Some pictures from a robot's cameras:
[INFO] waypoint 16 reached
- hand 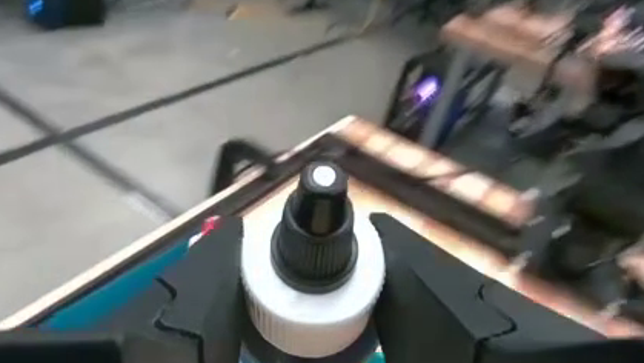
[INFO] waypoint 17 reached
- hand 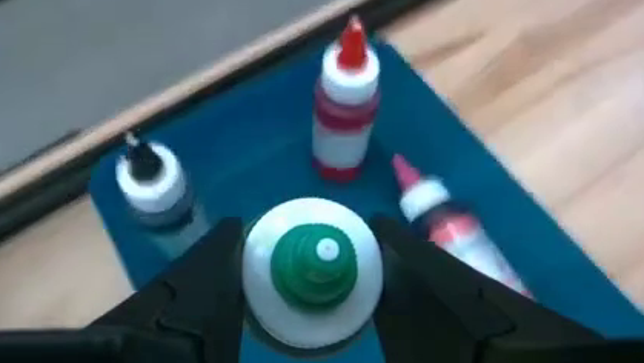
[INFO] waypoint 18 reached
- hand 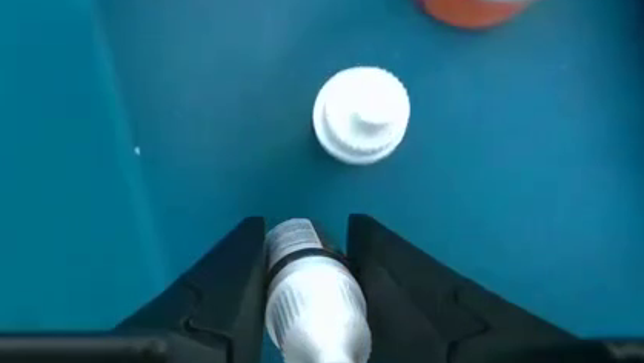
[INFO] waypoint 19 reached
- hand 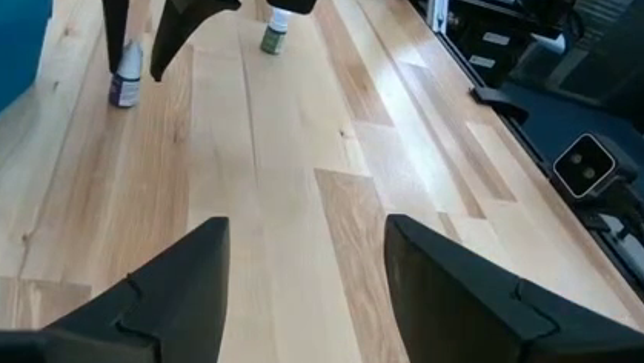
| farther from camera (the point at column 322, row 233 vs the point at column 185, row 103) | point at column 185, row 103 |
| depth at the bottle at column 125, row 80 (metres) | 0.31 |
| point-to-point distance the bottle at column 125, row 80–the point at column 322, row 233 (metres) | 0.16 |
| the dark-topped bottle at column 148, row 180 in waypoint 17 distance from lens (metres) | 0.21 |
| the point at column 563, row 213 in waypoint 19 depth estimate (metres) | 0.43 |
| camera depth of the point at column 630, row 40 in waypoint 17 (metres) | 0.39 |
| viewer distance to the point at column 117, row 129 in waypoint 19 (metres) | 0.31 |
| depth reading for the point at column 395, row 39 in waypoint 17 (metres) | 0.38 |
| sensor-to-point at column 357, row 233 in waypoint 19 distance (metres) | 0.32 |
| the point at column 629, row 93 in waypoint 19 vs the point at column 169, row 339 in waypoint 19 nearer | point at column 169, row 339 in waypoint 19 |
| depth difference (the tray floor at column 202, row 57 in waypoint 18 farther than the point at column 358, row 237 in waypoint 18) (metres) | 0.03 |
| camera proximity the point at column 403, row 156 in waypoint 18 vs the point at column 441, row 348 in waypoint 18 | point at column 441, row 348 in waypoint 18 |
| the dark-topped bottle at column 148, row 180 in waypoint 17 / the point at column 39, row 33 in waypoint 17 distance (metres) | 1.56 |
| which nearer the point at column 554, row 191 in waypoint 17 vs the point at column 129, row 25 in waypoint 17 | point at column 554, row 191 in waypoint 17 |
